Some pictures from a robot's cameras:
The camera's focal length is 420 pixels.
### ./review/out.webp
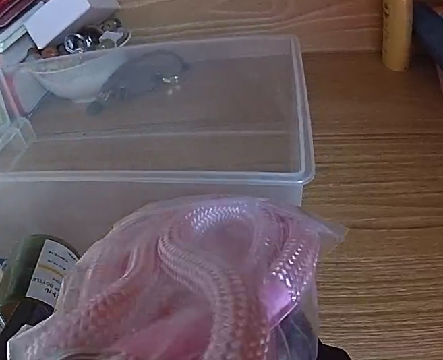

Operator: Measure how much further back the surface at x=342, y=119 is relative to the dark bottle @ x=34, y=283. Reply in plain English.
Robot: The surface at x=342, y=119 is farther by 6 inches.
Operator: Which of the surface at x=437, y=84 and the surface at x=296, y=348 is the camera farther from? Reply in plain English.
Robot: That would be the surface at x=437, y=84.
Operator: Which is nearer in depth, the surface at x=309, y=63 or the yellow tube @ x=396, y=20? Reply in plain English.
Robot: Closer: the yellow tube @ x=396, y=20
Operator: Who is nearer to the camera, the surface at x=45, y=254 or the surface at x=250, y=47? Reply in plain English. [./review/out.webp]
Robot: The closer one is the surface at x=45, y=254.
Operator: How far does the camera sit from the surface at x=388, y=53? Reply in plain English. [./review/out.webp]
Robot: I'd say 15 inches.
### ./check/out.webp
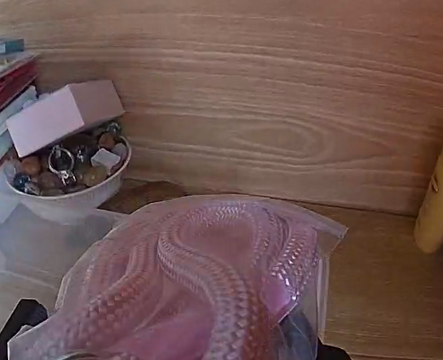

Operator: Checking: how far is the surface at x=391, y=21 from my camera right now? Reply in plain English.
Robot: I'd say 11 inches.
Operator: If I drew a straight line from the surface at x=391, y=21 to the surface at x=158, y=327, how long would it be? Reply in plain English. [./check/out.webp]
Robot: Approximately 11 inches.
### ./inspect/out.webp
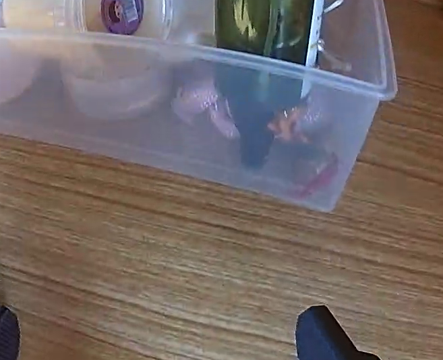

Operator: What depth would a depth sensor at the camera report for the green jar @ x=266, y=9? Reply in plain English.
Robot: The camera is 5 inches from the green jar @ x=266, y=9.
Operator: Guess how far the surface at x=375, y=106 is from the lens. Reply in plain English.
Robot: Depth: 5 inches.
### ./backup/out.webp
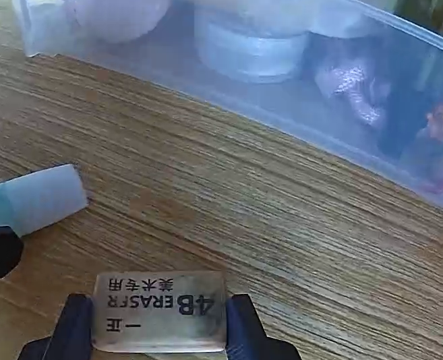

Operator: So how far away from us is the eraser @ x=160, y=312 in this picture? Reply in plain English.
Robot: Its depth is about 5 inches.
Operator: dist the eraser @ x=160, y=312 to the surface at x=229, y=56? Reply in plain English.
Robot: About 4 inches, straight-line.
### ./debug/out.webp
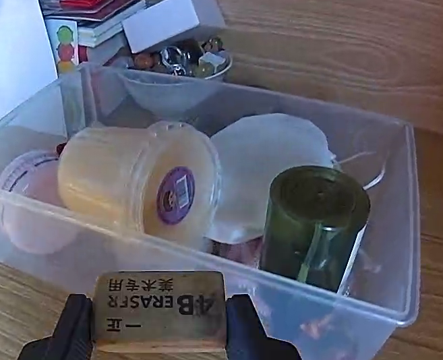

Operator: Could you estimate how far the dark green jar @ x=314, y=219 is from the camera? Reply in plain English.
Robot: The depth is 6 inches.
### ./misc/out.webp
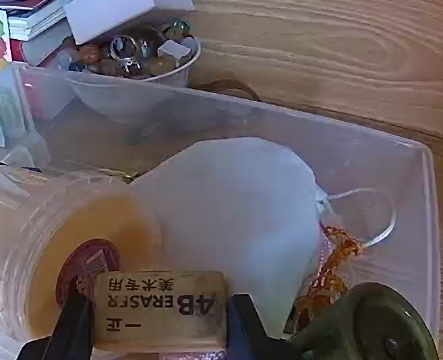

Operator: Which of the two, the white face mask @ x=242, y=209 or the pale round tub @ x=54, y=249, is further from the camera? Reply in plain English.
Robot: Looks like the white face mask.
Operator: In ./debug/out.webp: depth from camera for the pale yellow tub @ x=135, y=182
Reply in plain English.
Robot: 7 inches.
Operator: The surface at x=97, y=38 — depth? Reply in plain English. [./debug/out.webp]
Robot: Somewhere near 13 inches.
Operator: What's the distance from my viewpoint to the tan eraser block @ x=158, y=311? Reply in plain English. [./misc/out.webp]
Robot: 5 inches.
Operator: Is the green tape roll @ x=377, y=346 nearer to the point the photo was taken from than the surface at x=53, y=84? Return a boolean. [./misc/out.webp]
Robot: true
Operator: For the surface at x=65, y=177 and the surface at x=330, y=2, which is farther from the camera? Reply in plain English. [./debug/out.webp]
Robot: The surface at x=330, y=2, it's more distant.
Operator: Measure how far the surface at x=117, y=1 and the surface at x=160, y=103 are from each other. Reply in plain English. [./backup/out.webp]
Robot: Approximately 2 inches.
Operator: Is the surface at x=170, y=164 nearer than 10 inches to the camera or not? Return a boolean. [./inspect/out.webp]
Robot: true
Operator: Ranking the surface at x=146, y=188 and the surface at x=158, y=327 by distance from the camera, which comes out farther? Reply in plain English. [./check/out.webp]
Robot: The surface at x=146, y=188.
